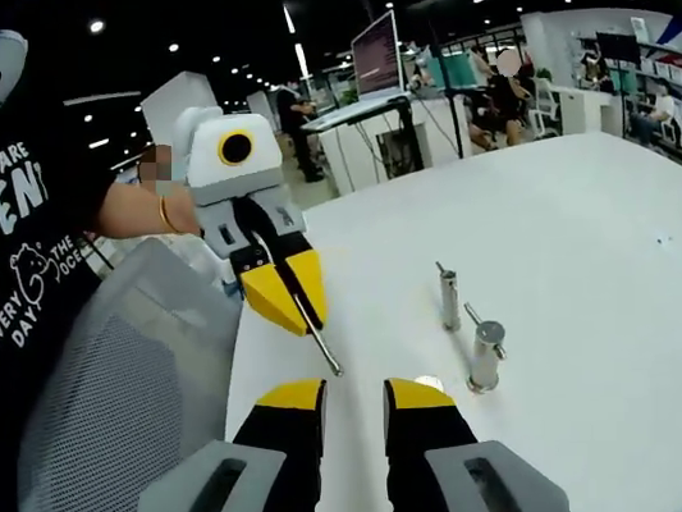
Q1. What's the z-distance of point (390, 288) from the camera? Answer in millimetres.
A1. 309 millimetres

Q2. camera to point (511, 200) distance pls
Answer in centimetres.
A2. 37.9 centimetres

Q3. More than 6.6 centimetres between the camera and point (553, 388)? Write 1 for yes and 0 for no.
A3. 1

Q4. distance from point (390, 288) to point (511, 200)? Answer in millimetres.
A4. 269 millimetres

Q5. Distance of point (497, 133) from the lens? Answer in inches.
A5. 76.7 inches

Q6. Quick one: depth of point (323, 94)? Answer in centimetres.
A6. 438.6 centimetres

